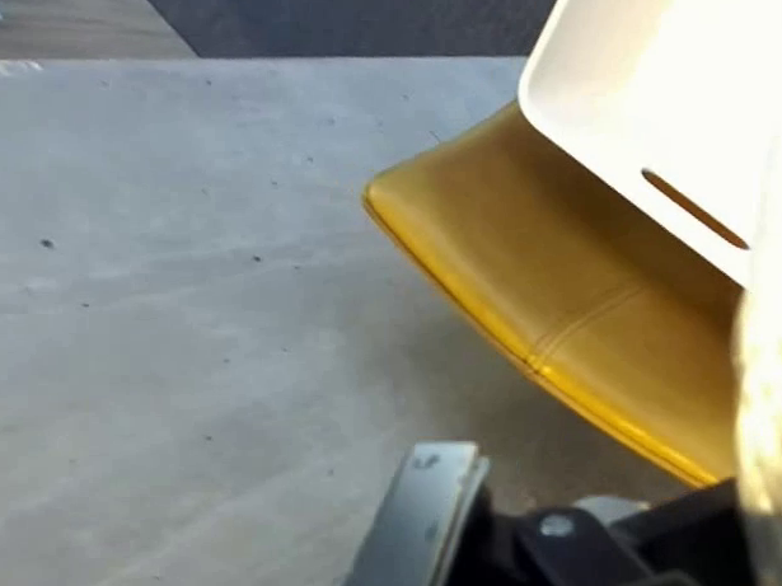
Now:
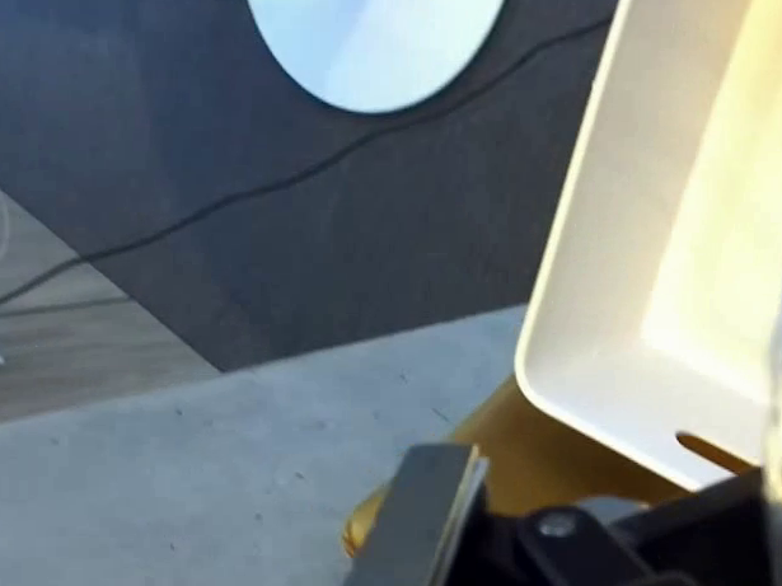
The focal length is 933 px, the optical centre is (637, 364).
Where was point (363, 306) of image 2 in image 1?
[362, 32]
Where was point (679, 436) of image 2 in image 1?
[645, 174]
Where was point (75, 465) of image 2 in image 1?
[122, 107]
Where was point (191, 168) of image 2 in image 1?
out of view
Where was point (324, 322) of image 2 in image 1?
[322, 41]
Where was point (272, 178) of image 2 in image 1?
out of view
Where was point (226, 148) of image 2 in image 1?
out of view
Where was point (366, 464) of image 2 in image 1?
[368, 163]
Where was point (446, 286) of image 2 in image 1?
[448, 27]
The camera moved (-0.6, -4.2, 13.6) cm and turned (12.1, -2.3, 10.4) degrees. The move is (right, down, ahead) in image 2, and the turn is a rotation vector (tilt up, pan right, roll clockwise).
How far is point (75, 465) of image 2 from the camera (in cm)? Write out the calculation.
In image 1: (122, 107)
Lens distortion: small
Corrected for the turn = (122, 107) rotated by (-12.1, 2.3, -10.4) degrees = (163, 401)
Shift in x = 163 - 75 = 88 px
Pixels from centre = 163 - 637 = -474 px
Depth = (focal length × move right - pixels from centre × move ahead) / shift = (933 × (-0.6) - (-474) × 13.6) / 88 = (-559.8 - (-6446.4)) / 88 = 5886.6 / 88 = 66.9 cm
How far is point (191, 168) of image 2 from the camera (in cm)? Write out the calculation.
In image 1: out of view, so can't triangulate
Depth by eye ≈ 187.2 cm
